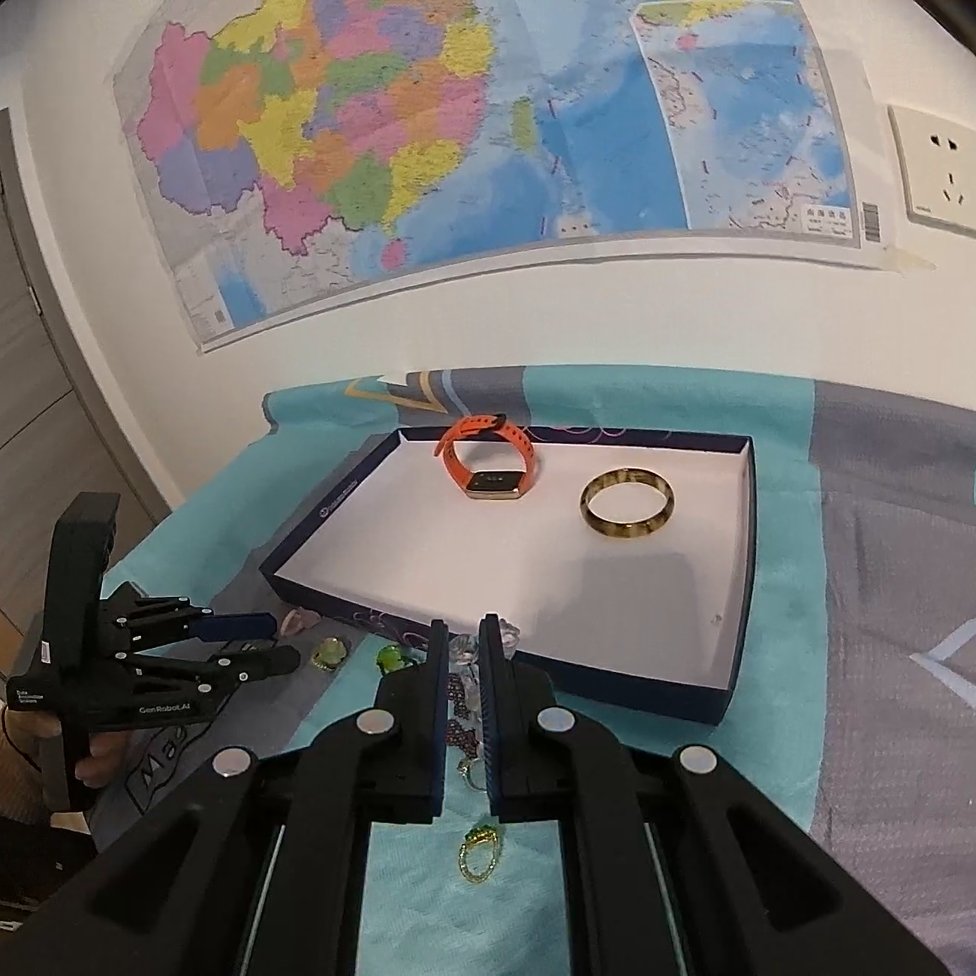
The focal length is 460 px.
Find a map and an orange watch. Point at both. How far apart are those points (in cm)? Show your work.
Map: pixel (317, 150), depth ≈ 34.6 cm
Orange watch: pixel (476, 483), depth ≈ 34.2 cm
Offset across the image ≈ 38.9 cm
Depth offset = 34.6 − 34.2 = 0.4 cm
Distance = √(offset across the image² + depth offset²) = √(38.9² + 0.4²) = 38.9 cm
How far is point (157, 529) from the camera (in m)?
0.486
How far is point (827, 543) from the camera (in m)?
0.206
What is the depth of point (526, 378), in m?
0.402
